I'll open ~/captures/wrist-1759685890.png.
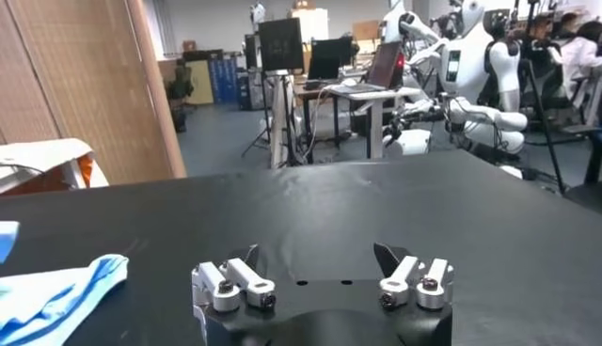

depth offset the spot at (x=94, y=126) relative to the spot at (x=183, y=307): 4.7ft
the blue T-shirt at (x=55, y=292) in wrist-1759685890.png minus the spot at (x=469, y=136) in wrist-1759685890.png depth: -4.6ft
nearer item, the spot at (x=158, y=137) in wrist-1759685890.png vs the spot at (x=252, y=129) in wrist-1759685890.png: the spot at (x=158, y=137) in wrist-1759685890.png
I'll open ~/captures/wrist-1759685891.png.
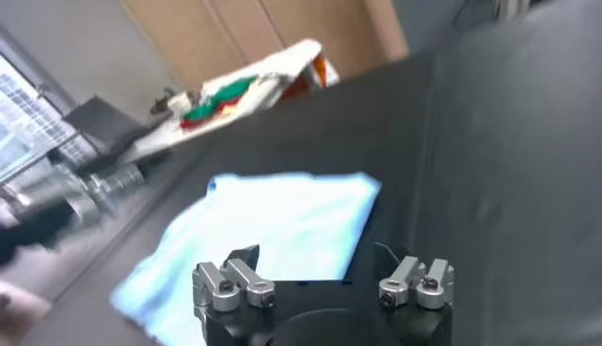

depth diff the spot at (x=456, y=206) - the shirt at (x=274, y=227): -0.3ft
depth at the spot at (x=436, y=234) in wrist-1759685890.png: 1.3ft
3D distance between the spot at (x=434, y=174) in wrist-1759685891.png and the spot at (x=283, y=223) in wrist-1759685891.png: 0.6ft
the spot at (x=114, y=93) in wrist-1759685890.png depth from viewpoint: 5.7ft
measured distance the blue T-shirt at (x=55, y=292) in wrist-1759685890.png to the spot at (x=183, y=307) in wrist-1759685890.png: 0.5ft
